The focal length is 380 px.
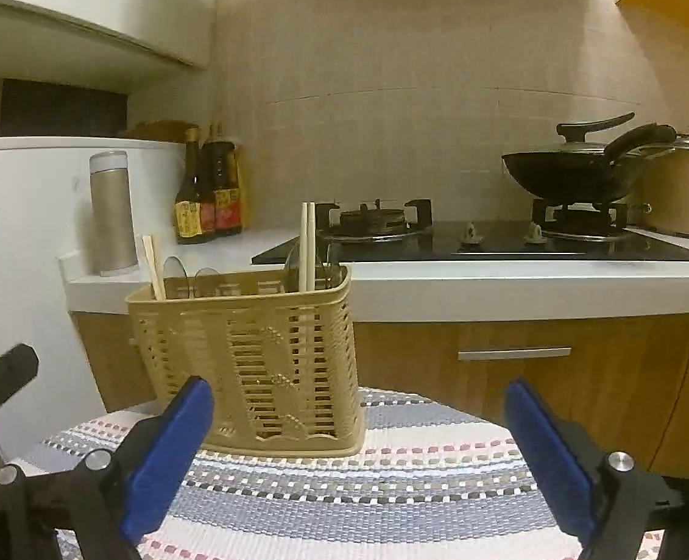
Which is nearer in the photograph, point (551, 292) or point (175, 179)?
point (551, 292)

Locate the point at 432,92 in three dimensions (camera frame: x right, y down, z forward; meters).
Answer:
(0.224, -0.485, 0.865)

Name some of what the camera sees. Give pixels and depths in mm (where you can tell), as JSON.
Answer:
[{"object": "white counter", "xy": [544, 282], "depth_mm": 366}, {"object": "gas hob", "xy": [485, 246], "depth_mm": 505}, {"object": "tan slotted utensil basket", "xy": [253, 368], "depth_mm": 266}, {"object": "black wok", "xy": [577, 172], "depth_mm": 524}, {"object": "striped mat", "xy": [363, 526], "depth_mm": 210}, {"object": "rice cooker", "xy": [685, 190]}]

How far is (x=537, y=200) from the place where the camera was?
0.644m

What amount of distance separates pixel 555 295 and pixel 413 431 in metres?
0.219

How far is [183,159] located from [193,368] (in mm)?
766

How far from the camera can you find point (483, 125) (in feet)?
2.826

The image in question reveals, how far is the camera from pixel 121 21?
562 mm

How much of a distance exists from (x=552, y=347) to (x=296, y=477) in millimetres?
326

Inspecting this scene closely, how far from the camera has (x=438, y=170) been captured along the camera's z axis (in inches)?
36.12

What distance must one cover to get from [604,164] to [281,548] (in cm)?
65.5

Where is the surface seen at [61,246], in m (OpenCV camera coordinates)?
(-0.490, -0.058, 0.509)

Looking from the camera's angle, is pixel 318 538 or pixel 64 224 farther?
pixel 64 224

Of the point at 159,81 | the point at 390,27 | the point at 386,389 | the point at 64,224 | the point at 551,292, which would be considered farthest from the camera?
the point at 159,81

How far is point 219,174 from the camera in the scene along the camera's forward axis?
877 millimetres

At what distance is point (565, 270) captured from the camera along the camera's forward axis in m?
0.387

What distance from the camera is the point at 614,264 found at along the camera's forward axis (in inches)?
15.64

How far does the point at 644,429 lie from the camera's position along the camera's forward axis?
40.1 cm
